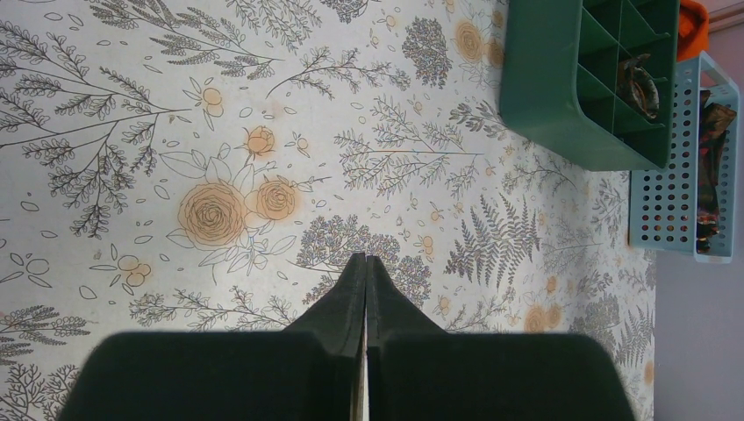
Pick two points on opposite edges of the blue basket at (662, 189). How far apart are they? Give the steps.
Real span: about 27.1 cm
Opposite edges: (680, 250), (689, 59)
Span in the image = sqrt((689 - 680)^2 + (250 - 59)^2) = 191 px
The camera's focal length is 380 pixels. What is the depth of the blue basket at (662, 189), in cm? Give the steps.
Distance from the camera = focal length * real span / span in the image = 380 * 27.1 / 191 = 53.9 cm
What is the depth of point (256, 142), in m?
0.243
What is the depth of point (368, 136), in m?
0.295
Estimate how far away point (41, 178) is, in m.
0.182
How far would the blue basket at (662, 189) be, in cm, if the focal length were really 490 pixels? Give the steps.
Distance from the camera = focal length * real span / span in the image = 490 * 27.1 / 191 = 69.5 cm
